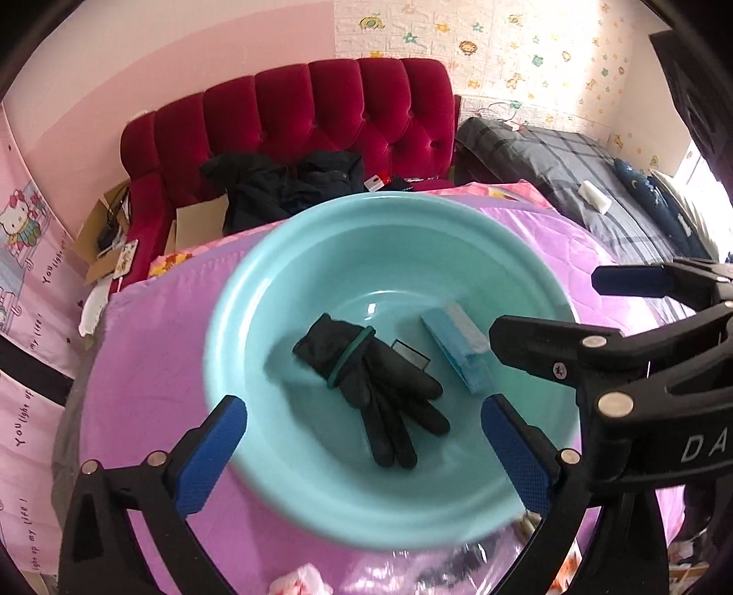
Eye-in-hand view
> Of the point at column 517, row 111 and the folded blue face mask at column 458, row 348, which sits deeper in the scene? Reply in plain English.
Of the point at column 517, row 111 and the folded blue face mask at column 458, row 348, the one with the larger depth is the point at column 517, row 111.
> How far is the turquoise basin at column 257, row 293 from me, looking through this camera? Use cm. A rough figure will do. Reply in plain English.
Relative to the camera, the turquoise basin at column 257, row 293 sits at a depth of 21 cm.
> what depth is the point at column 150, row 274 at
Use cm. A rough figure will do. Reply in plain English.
The range from the camera to the point at column 150, row 274 is 37 cm.
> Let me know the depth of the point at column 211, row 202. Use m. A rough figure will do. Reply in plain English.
The estimated depth of the point at column 211, row 202 from the camera is 0.78 m.
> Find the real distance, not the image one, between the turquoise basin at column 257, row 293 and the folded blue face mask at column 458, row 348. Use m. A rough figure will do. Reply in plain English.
The distance of the turquoise basin at column 257, row 293 from the folded blue face mask at column 458, row 348 is about 0.17 m.
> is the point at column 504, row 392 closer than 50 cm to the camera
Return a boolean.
true
